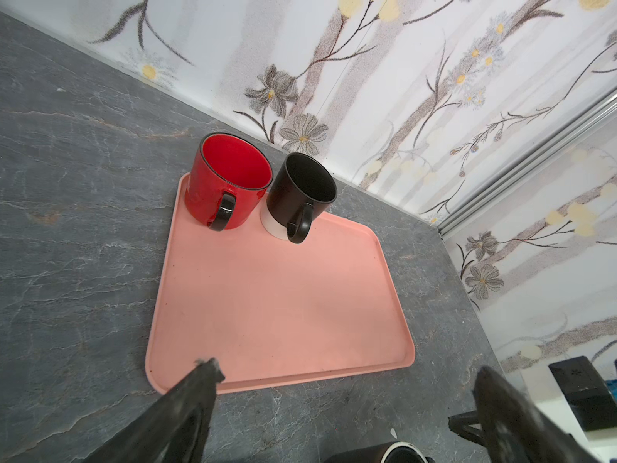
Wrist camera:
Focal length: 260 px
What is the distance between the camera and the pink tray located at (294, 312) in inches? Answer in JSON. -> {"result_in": 13.7}
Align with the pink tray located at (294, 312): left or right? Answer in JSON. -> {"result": "left"}
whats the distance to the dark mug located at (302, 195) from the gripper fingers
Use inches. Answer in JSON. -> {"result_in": 10.4}
